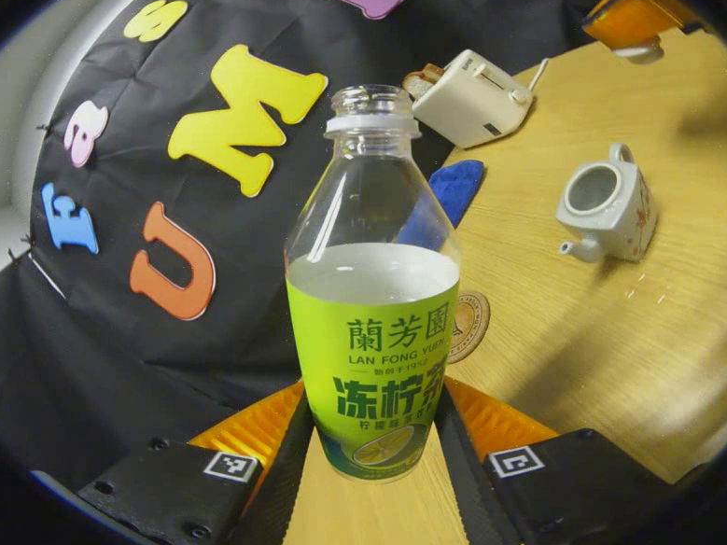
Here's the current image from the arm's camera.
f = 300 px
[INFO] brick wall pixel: brick wall not visible
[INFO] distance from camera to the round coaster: 293 millimeters
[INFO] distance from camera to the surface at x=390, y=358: 88 millimeters
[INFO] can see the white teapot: yes
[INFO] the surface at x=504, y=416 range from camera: 95 millimeters
